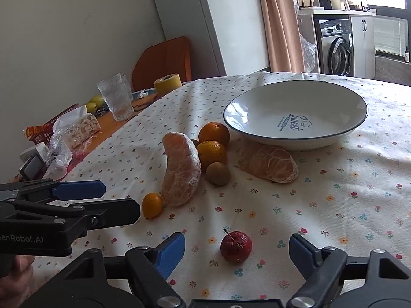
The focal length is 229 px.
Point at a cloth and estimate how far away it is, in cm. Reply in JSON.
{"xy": [382, 194], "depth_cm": 19.5}
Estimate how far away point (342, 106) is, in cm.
30.5
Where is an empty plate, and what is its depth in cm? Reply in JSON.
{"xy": [296, 114], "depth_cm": 34.0}
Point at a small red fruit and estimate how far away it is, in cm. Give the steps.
Pixel: (236, 246)
Endpoints: (232, 263), (240, 231)
Size in the image = sqrt((240 - 232)^2 + (263 - 231)^2) = 33 px
True size: about 2.6 cm
Distance = focal length * true size / size in the image = 229 * 2.6 / 33 = 18.0 cm
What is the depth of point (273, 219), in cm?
20.2
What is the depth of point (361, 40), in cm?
168.5
